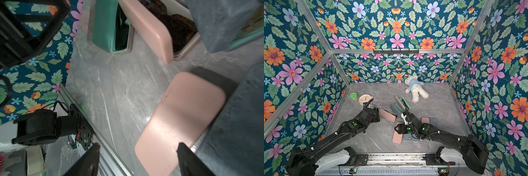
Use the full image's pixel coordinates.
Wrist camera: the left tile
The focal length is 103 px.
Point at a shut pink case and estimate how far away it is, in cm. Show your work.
Location: (179, 124)
Endpoints: (146, 170), (206, 80)
Size in pixels = sqrt((206 - 146)^2 + (170 - 80)^2) = 108 px
Actual size: about 15.6 cm
Depth = focal length * actual size / size in pixels = 103 * 15.6 / 108 = 14.9 cm
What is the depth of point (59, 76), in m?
0.573
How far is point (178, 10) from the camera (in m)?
0.187
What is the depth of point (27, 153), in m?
0.636
